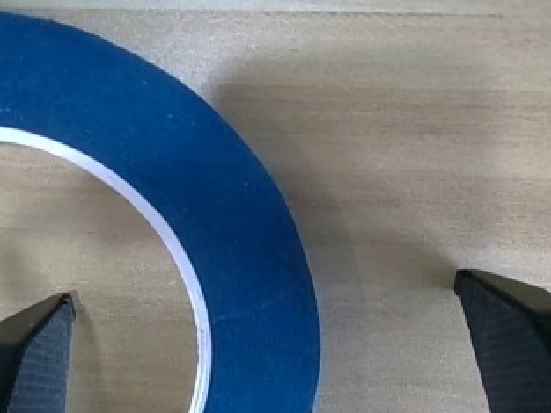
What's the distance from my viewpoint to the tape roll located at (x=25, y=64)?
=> Looks like 13.1 cm.
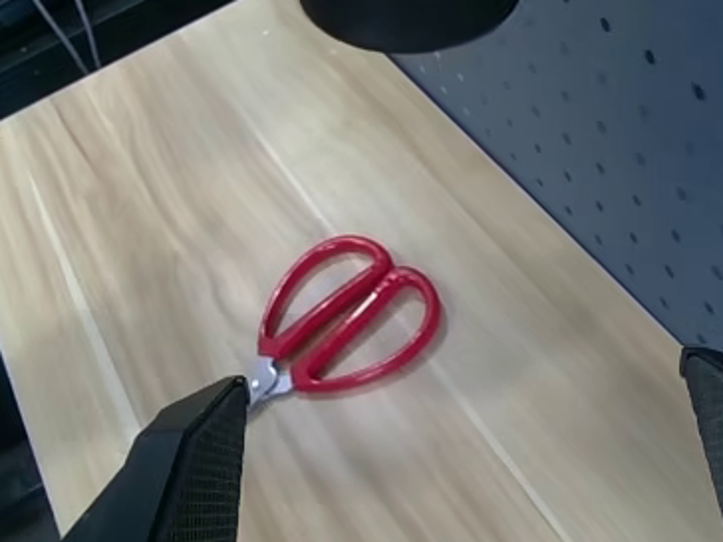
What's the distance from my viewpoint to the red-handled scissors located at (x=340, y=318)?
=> Looks like 40.6 cm.
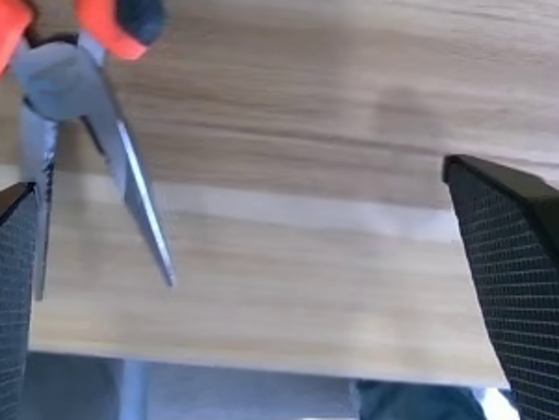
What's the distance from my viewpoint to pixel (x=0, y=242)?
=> Looks like 10.4 cm.
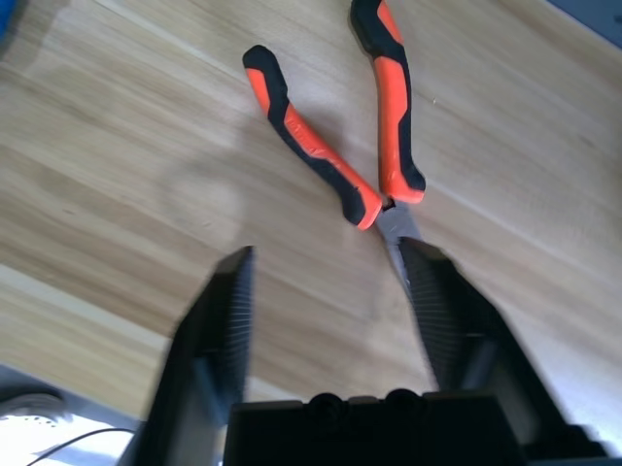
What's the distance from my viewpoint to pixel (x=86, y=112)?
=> Looks like 17.9 cm.
